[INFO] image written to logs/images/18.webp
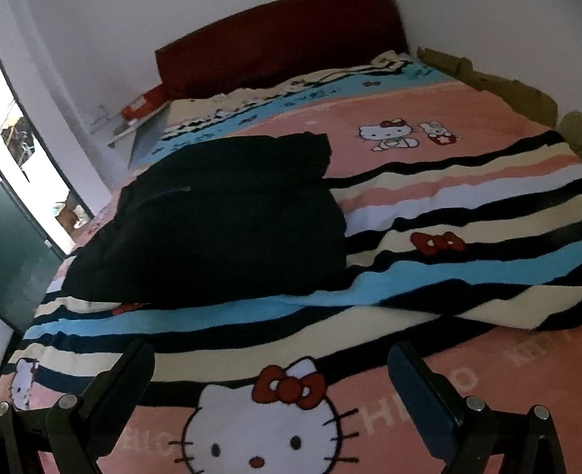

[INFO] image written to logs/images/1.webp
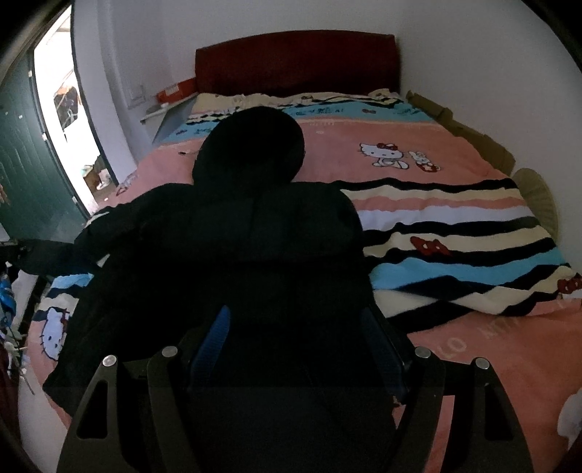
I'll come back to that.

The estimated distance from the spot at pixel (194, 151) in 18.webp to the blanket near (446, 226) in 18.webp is 42.0 cm.
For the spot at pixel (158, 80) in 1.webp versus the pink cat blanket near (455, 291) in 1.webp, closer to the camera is the pink cat blanket near (455, 291) in 1.webp.
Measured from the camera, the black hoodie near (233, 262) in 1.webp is 32.7 cm away.
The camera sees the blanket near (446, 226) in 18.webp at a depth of 35.2 cm.
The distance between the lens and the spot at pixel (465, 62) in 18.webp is 77.1 cm.
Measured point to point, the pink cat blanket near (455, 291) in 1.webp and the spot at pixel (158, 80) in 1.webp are 199.5 cm apart.
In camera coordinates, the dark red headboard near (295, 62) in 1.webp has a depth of 113.4 cm.
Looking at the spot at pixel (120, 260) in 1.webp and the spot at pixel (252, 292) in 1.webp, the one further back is the spot at pixel (120, 260) in 1.webp.
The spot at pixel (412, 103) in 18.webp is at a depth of 77.2 cm.
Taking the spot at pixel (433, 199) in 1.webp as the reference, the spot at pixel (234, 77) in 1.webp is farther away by 74.6 cm.
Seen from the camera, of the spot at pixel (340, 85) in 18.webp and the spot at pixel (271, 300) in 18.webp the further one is the spot at pixel (340, 85) in 18.webp.
